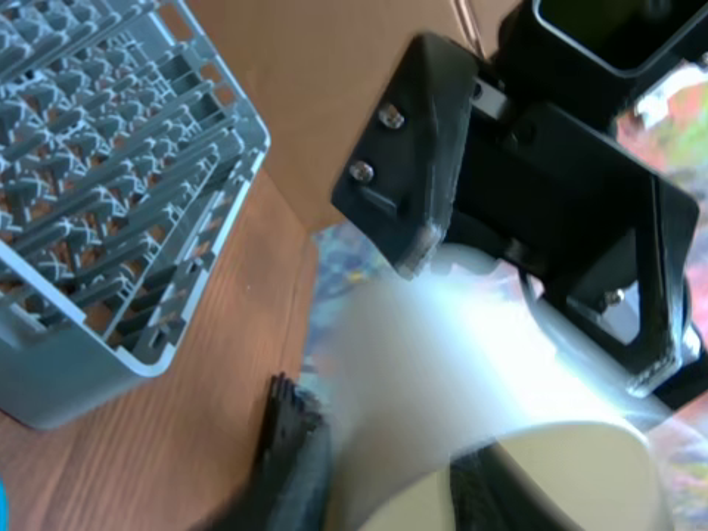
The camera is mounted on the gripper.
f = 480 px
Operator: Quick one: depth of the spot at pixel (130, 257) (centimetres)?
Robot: ~48.0 centimetres
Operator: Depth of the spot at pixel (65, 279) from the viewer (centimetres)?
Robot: ~42.0 centimetres
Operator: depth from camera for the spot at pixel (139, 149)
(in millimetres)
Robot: ~550 millimetres
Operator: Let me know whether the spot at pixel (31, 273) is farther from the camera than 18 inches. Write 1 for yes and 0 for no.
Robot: 0
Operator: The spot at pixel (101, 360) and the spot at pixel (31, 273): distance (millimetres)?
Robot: ~70 millimetres
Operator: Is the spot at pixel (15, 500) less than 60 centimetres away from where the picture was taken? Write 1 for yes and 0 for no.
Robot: 1
